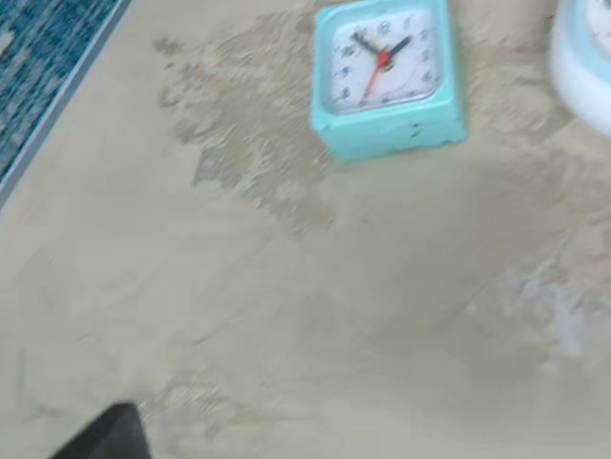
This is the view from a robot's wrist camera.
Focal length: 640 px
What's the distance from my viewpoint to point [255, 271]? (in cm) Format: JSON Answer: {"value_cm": 27.4}
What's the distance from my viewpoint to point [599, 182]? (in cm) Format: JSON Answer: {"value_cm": 23.2}
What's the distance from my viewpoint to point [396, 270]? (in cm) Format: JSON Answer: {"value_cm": 25.2}
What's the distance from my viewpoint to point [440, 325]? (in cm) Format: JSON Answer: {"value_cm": 23.8}
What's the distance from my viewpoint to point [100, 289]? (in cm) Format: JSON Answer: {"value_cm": 29.8}
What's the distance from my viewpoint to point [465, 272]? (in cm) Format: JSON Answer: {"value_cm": 24.1}
